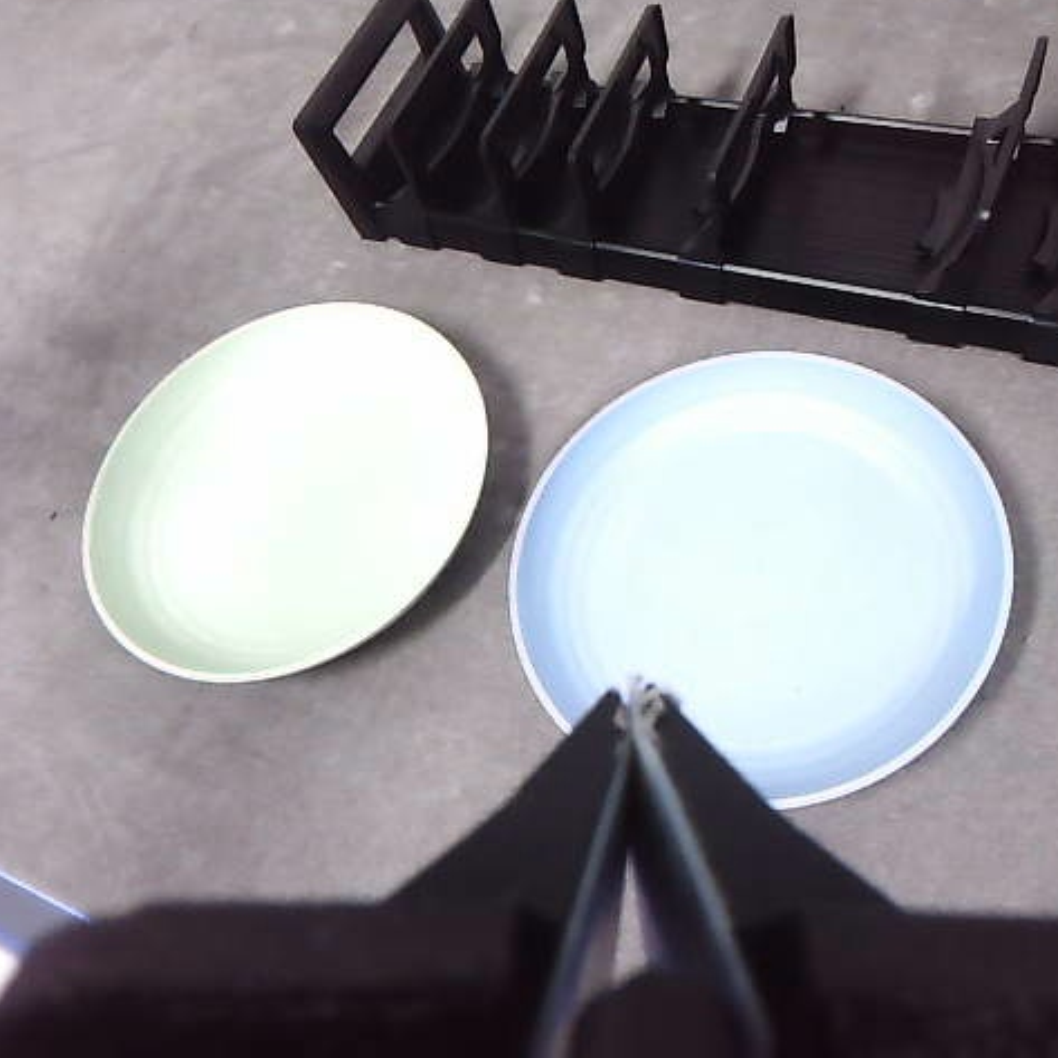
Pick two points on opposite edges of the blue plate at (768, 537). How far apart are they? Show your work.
True size ≈ 19.9 cm
Edge pixels: (539, 486), (996, 649)
Size in pixels = √((996 − 539)² + (649 − 486)²) = 485 px
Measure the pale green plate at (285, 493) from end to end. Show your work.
True size ≈ 19.9 cm
Edge pixels: (100, 617), (469, 371)
Size in pixels = √((469 − 100)² + (617 − 371)²) = 443 px
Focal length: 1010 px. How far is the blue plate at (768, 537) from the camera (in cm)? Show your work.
Distance = focal length × true size ÷ size in pixels = 1010 × 19.9 ÷ 485 = 41.4 cm
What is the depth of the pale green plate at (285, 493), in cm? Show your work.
Distance = focal length × true size ÷ size in pixels = 1010 × 19.9 ÷ 443 = 45.4 cm
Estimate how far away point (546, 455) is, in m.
0.474
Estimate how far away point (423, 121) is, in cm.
52.4
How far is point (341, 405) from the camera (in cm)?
51.2
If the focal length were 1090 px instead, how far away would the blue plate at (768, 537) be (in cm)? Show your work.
Distance = focal length × true size ÷ size in pixels = 1090 × 19.9 ÷ 485 = 44.7 cm
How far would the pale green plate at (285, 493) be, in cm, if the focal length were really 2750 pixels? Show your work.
Distance = focal length × true size ÷ size in pixels = 2750 × 19.9 ÷ 443 = 123.5 cm
